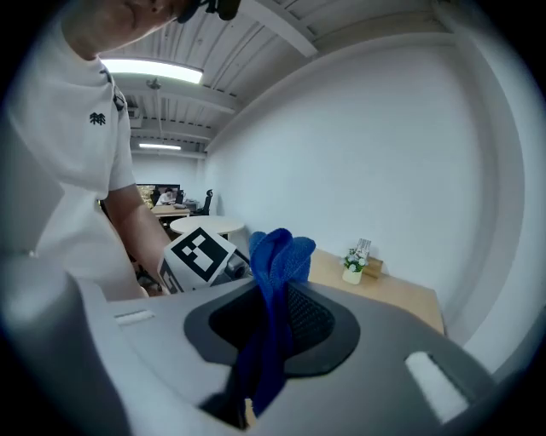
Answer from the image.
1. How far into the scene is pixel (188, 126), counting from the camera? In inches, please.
104.7 in
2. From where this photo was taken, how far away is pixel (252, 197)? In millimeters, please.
1778 mm
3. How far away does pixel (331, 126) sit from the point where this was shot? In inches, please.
35.3 in
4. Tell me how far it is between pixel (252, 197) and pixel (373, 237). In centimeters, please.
147.0 cm
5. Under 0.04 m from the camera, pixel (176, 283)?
No
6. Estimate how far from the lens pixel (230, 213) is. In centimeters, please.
235.3 cm
